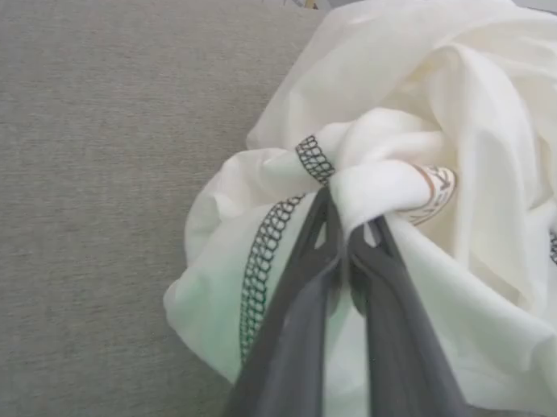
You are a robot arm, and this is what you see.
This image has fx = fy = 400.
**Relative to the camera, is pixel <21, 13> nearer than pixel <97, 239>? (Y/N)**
N.

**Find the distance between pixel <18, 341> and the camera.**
About 15.4 centimetres.

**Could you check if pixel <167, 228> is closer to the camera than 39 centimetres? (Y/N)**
Y.

